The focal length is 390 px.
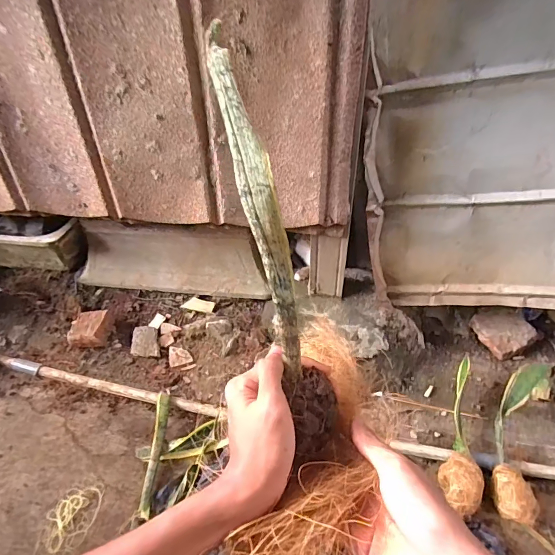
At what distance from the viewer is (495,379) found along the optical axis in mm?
885

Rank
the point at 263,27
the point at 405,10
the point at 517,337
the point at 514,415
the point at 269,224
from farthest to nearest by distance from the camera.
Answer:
the point at 517,337
the point at 514,415
the point at 405,10
the point at 263,27
the point at 269,224

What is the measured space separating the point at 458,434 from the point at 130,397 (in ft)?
2.204

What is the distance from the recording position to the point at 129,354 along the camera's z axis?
36.18 inches

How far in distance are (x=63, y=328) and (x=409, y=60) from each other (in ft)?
3.123

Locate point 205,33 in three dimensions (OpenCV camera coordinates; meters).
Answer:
(-0.102, -0.343, 0.553)

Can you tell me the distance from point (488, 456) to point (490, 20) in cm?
76.0

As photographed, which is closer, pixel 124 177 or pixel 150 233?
pixel 124 177

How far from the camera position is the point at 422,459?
73.4 centimetres

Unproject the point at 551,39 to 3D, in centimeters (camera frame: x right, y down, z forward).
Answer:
(41.8, -36.3, 59.8)

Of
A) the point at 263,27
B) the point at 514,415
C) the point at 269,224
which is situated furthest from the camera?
the point at 514,415

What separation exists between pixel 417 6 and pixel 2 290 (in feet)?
3.891

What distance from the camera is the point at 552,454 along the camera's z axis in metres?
0.747

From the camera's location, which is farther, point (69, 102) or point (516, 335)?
point (516, 335)

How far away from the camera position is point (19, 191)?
0.779 m

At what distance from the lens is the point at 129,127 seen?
64.2 centimetres

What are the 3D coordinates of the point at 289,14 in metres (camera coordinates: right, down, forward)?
(0.016, -0.354, 0.530)

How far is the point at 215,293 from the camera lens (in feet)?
3.209

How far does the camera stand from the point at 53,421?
0.824m

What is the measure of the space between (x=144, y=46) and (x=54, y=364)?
0.719 m

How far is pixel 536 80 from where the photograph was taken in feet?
2.032

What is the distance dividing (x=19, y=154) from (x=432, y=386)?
37.26 inches

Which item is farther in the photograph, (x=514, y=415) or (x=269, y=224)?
(x=514, y=415)
